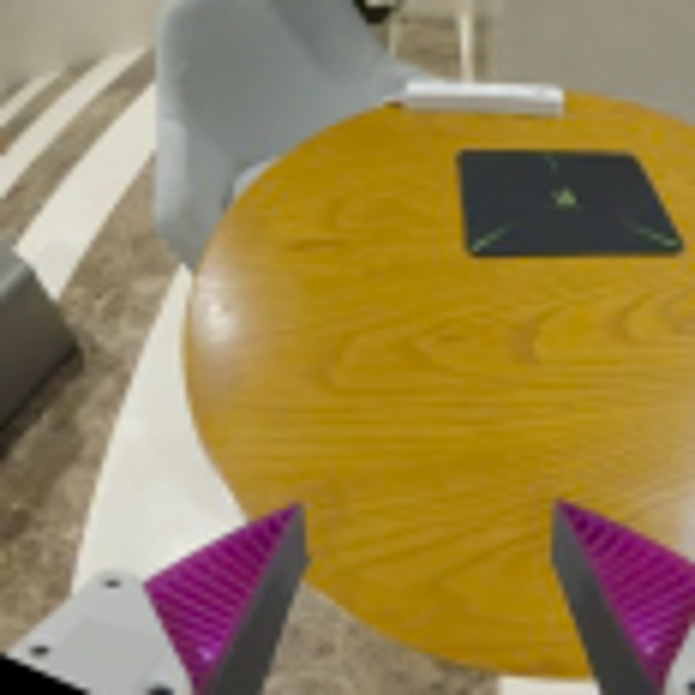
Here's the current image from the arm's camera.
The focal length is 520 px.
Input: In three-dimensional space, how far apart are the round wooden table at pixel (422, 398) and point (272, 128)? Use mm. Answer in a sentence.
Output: A string stretched from the round wooden table at pixel (422, 398) to point (272, 128) would measure 1026 mm.
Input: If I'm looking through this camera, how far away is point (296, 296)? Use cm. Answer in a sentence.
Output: The z-distance from the camera to point (296, 296) is 51.5 cm.
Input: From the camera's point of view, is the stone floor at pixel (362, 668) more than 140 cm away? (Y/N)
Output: N
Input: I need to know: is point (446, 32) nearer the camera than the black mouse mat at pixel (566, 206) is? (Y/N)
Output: N
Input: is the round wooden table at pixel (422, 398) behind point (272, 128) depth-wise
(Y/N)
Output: N
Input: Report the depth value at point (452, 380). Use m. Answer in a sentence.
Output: The estimated depth of point (452, 380) from the camera is 0.429 m.
